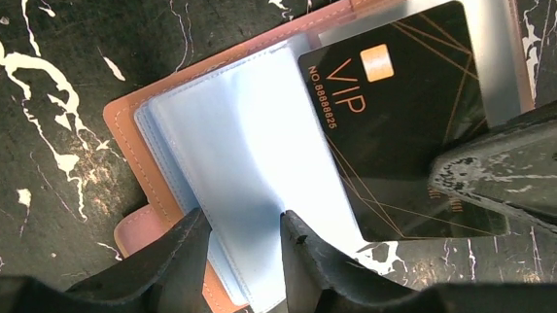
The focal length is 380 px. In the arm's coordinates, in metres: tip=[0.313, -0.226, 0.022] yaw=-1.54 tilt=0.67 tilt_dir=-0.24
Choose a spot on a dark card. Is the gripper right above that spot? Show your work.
Dark card: at (394, 88)
Where the gripper would land: (242, 218)
Error right in the image ≈ 0.049 m
Error up in the image ≈ 0.052 m
Image right, in the arm's axes = (cos(yaw), sin(yaw)) = (cos(-1.54), sin(-1.54)) = (0.031, -1.000)
Image up, in the arm's axes = (-sin(yaw), cos(yaw)) = (1.000, 0.031)
Move = error right × image right + error up × image up = 0.049 × (0.031, -1.000) + 0.052 × (1.000, 0.031) = (0.054, -0.047) m
Target = tip + move = (0.313, -0.226) + (0.054, -0.047) = (0.367, -0.273) m
Length of the move = √(0.054² + (-0.047)²) = 0.072 m
Lined up (within 0.02 m)? 0.072 ≥ 0.02, so no
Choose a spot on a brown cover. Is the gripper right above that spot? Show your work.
Brown cover: at (125, 136)
Where the gripper would land: (242, 218)
Error right in the image ≈ -0.043 m
Error up in the image ≈ 0.032 m
Image right, in the arm's axes = (cos(yaw), sin(yaw)) = (cos(-1.54), sin(-1.54)) = (0.031, -1.000)
Image up, in the arm's axes = (-sin(yaw), cos(yaw)) = (1.000, 0.031)
Move = error right × image right + error up × image up = -0.043 × (0.031, -1.000) + 0.032 × (1.000, 0.031) = (0.031, 0.044) m
Target = tip + move = (0.313, -0.226) + (0.031, 0.044) = (0.344, -0.182) m
Length of the move = √(0.031² + 0.044²) = 0.054 m
Lined up (within 0.02 m)? 0.054 ≥ 0.02, so no
